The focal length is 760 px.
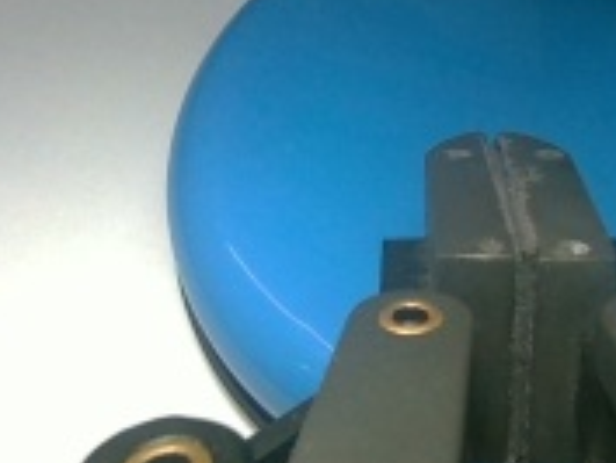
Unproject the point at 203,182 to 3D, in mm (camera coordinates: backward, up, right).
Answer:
(-133, 8, -17)

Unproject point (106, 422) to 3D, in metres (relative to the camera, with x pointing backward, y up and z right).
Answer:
(-0.138, -0.033, -0.034)

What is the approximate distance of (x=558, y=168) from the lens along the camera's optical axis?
3.67 inches

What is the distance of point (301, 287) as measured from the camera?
118mm

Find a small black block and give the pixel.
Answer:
(401,259)

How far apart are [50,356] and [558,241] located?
0.10 metres

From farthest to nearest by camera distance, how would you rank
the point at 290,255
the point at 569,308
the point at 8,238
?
the point at 8,238 → the point at 290,255 → the point at 569,308

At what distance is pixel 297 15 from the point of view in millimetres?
149

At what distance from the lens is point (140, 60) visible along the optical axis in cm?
18.9

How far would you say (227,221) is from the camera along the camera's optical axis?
12.8 cm

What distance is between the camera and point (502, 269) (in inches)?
3.04

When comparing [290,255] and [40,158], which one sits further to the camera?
[40,158]

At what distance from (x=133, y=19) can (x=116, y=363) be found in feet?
0.31

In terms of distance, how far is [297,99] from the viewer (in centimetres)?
13.8

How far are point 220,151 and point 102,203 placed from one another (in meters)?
0.04

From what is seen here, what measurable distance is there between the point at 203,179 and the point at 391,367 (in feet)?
0.25

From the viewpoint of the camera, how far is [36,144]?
18.0 cm

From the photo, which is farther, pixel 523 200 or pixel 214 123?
pixel 214 123
